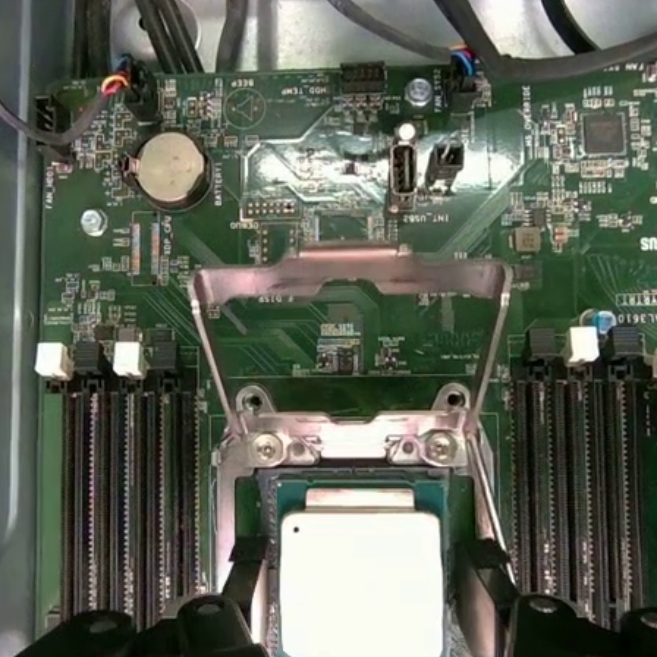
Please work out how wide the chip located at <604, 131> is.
0.5 inches
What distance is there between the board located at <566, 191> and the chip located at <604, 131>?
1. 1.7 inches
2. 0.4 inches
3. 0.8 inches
3
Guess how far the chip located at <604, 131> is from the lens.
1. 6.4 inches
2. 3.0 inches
1
